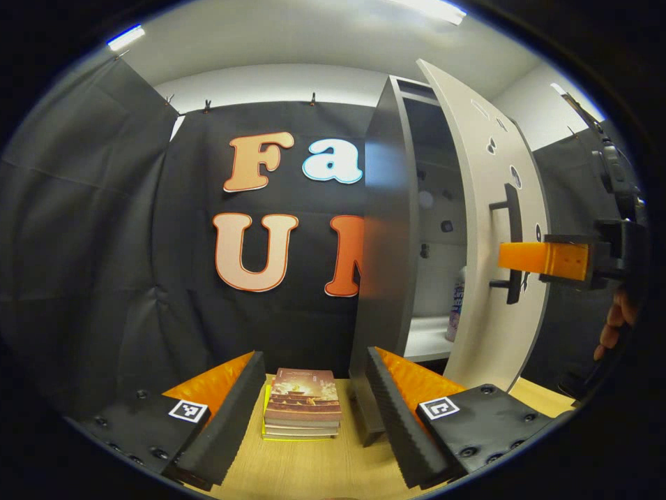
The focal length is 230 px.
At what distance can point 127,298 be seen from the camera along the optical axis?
0.545m

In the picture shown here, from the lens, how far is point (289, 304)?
2.550 ft

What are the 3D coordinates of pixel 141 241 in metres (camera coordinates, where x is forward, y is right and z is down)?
(0.648, -0.761, -0.040)

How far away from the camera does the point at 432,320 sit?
1.914 feet

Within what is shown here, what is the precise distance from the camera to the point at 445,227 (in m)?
0.646

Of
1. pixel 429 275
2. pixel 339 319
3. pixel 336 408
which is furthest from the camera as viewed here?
pixel 339 319

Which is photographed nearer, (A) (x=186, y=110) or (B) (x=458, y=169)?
(B) (x=458, y=169)

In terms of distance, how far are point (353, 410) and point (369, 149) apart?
2.996 feet

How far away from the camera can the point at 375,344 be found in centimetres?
41.9

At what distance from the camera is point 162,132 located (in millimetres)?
710

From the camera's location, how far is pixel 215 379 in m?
0.092

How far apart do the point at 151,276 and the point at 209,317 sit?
31.8 centimetres

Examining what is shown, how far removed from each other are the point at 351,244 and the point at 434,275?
31.2 centimetres

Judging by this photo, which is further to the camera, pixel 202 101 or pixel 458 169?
pixel 202 101

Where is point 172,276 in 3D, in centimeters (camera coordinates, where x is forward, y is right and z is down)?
(72.8, -64.5, 12.0)

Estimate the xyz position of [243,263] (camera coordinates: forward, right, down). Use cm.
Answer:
(77.5, -32.9, 5.7)

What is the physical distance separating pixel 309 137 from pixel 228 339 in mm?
1015

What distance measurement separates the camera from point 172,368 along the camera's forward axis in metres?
0.656

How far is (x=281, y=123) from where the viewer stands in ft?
2.795

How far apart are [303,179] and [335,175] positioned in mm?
131

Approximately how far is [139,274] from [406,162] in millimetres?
962

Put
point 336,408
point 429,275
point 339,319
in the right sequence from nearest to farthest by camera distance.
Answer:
point 336,408 → point 429,275 → point 339,319
